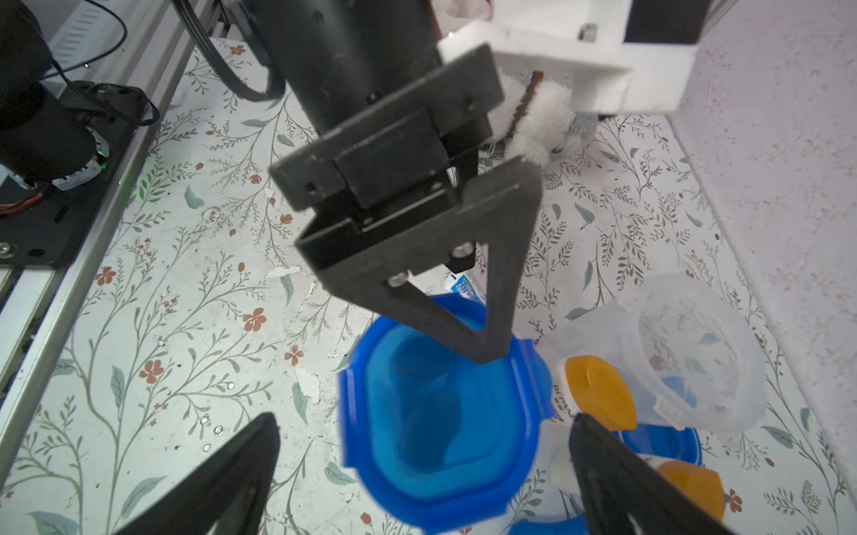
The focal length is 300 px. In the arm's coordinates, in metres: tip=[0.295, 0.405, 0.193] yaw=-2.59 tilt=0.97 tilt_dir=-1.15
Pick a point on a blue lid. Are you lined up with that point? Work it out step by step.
Blue lid: pixel (441, 444)
Going straight down, the gripper lands at: (411, 432)
Gap right in the image ≈ 0.013 m
Gap up in the image ≈ -0.005 m
Image right, in the arm's axes = (cos(yaw), sin(yaw)) = (cos(-2.59), sin(-2.59)) = (-0.852, -0.524)
Image up, in the arm's axes = (-sin(yaw), cos(yaw)) = (0.524, -0.852)
Move = gap right × image right + gap up × image up = 0.013 × (-0.852, -0.524) + (-0.005) × (0.524, -0.852) = (-0.014, -0.003) m
Target = tip + move = (0.295, 0.405) + (-0.014, -0.003) = (0.281, 0.402) m
Length of the move = √((-0.014)² + (-0.003)²) = 0.014 m
Lined up (within 0.02 m)? 0.014 < 0.02, so yes
